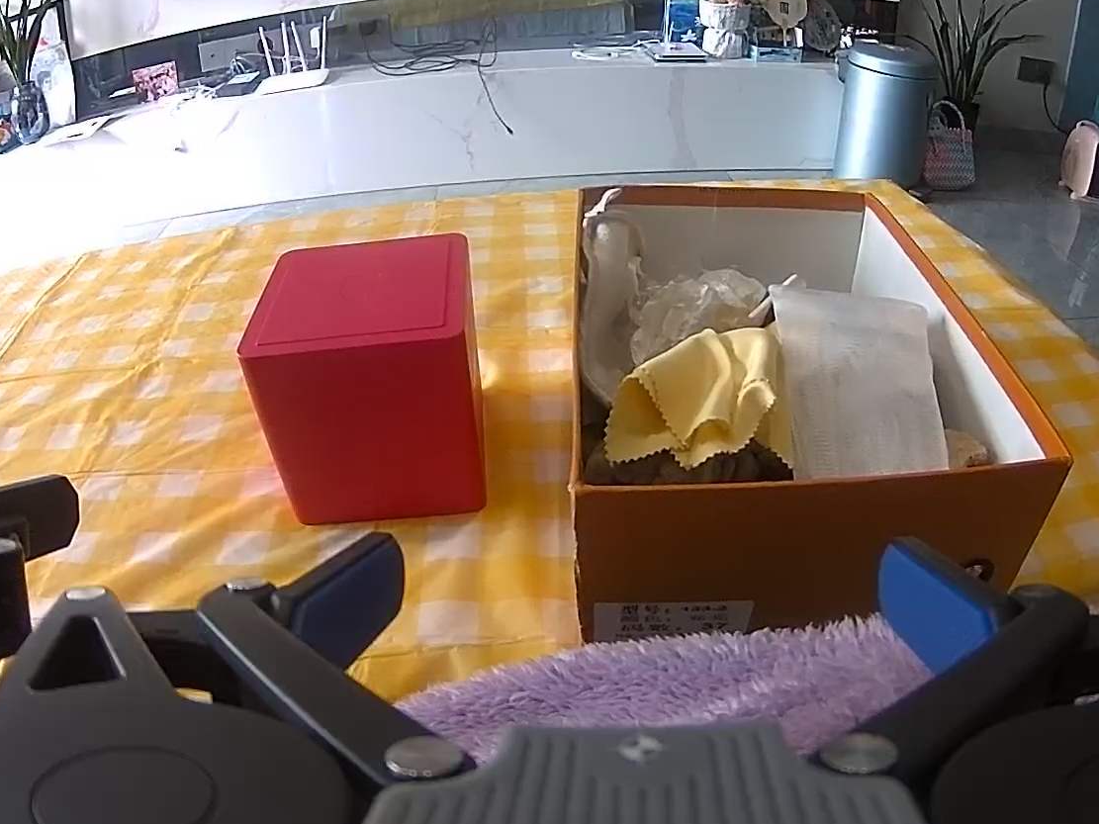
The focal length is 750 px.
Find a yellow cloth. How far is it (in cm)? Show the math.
Position in the image: (696, 408)
Opposite edges: (613, 402), (783, 395)
Size in the image = sqrt((783 - 613)^2 + (402 - 395)^2) = 170 px
Physical size: about 7.6 cm
Depth = focal length * physical size / size in the image = 750 * 7.6 / 170 = 33.5 cm
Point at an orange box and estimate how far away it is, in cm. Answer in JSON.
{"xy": [815, 541], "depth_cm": 28.6}
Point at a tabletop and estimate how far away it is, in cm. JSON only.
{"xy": [162, 333], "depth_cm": 54.4}
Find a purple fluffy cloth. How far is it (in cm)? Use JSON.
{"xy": [657, 680], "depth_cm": 22.6}
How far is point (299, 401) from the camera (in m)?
0.343
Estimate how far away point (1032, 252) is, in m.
1.720
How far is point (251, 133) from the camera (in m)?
1.681
